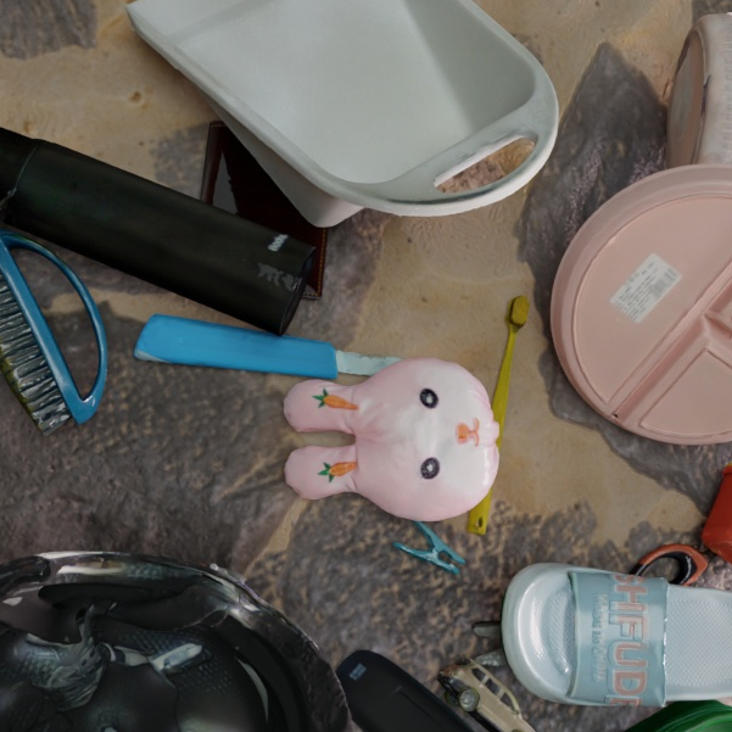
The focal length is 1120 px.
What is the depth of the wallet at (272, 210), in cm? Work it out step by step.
Opposite edges: (210, 123), (320, 297)
Real size across the line of sight ≈ 15.3 cm
Size in the image = sqrt((320 - 210)^2 + (297 - 123)^2) = 206 px
Depth = focal length * real size / size in the image = 1120 * 15.3 / 206 = 83.2 cm
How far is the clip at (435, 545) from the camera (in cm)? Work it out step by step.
Opposite edges: (393, 542), (459, 573)
Real size across the line of sight ≈ 5.4 cm
Size in the image = sqrt((459 - 393)^2 + (573 - 542)^2) = 73 px
Depth = focal length * real size / size in the image = 1120 * 5.4 / 73 = 82.8 cm
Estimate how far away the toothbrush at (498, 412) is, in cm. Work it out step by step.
Opposite edges: (521, 295), (474, 534)
Real size across the line of sight ≈ 18.8 cm
Size in the image = sqrt((521 - 474)^2 + (534 - 295)^2) = 244 px
Depth = focal length * real size / size in the image = 1120 * 18.8 / 244 = 86.3 cm
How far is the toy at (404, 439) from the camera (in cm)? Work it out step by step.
Opposite edges: (285, 463), (499, 463)
Real size across the line of sight ≈ 15.8 cm
Size in the image = 499 - 285 = 214 px
Depth = focal length * real size / size in the image = 1120 * 15.8 / 214 = 82.7 cm
